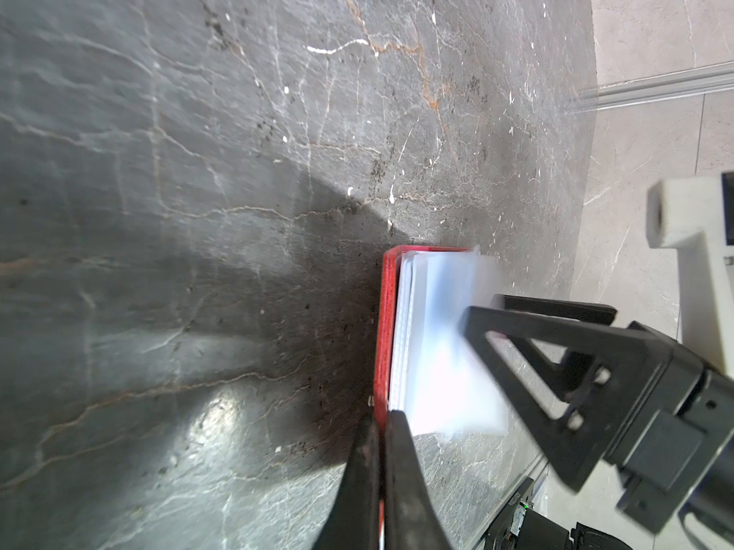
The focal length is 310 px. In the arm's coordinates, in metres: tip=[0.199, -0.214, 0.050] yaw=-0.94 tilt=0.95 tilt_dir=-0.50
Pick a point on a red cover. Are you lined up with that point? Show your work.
Red cover: at (380, 390)
Going straight down, the gripper lands at: (300, 395)
Offset right in the image ≈ 0.001 m
Offset up in the image ≈ 0.014 m
Image right, in the arm's axes = (cos(yaw), sin(yaw)) = (cos(-0.94), sin(-0.94)) = (0.590, -0.808)
Image up, in the arm's axes = (-sin(yaw), cos(yaw)) = (0.808, 0.590)
Move = offset right × image right + offset up × image up = 0.001 × (0.590, -0.808) + 0.014 × (0.808, 0.590) = (0.012, 0.007) m
New position = tip + move = (0.199, -0.214) + (0.012, 0.007) = (0.211, -0.207) m
Distance to move = √(0.012² + 0.007²) = 0.014 m
Lined up (within 0.02 m)? 0.014 < 0.02, so yes
